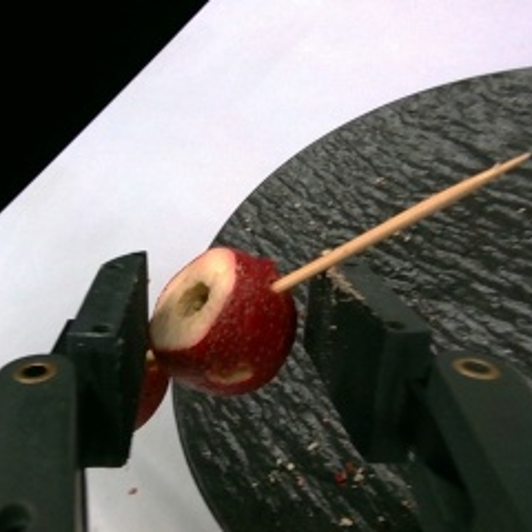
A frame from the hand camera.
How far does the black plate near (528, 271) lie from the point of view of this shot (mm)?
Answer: Somewhere near 155 mm.
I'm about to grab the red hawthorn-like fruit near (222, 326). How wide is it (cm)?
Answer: Maybe 2.9 cm.
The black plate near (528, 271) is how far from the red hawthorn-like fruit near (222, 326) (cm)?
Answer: About 12.2 cm, straight-line.
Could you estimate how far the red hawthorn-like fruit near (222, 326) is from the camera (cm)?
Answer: Depth: 8.8 cm.
